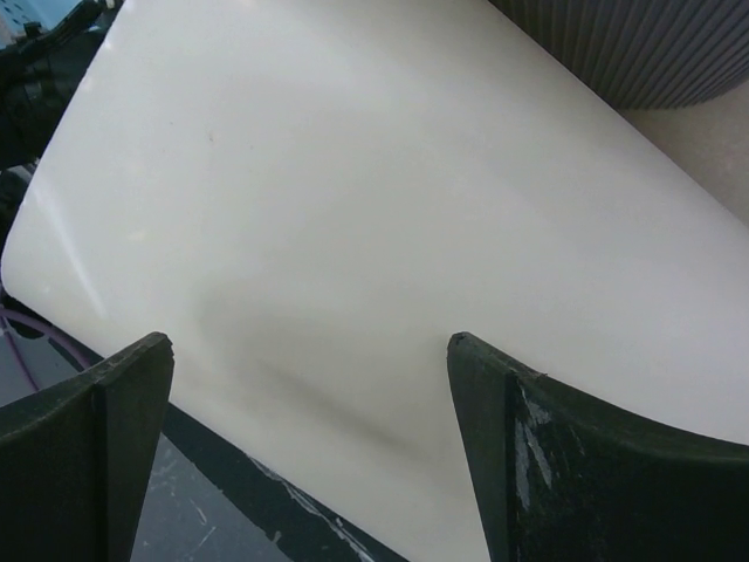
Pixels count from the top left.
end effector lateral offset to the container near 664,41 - 15.1 cm to the right
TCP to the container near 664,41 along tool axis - 13.5 cm
